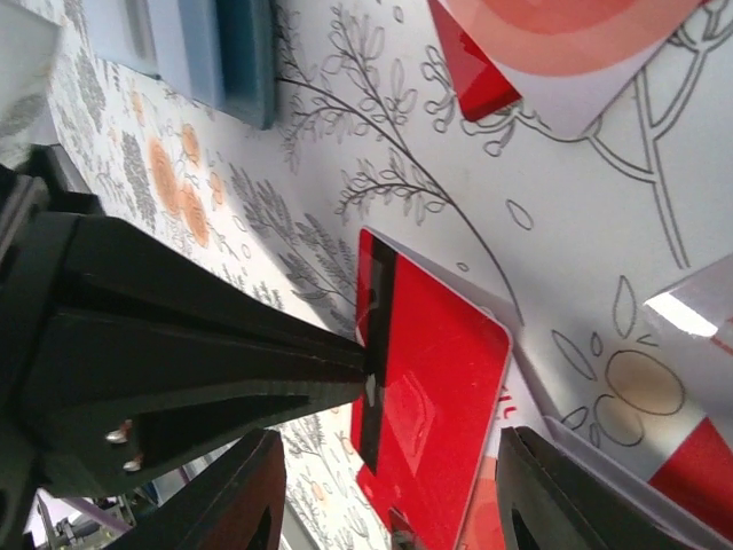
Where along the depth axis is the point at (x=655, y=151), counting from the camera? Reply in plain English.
Roughly 67 millimetres.
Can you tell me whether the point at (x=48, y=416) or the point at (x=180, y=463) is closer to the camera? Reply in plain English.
The point at (x=48, y=416) is closest.
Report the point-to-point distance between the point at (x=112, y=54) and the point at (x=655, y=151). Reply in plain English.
It comes to 225 millimetres.
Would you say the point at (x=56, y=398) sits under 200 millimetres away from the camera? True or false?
True.
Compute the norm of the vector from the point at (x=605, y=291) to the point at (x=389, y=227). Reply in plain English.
That's roughly 56 millimetres.
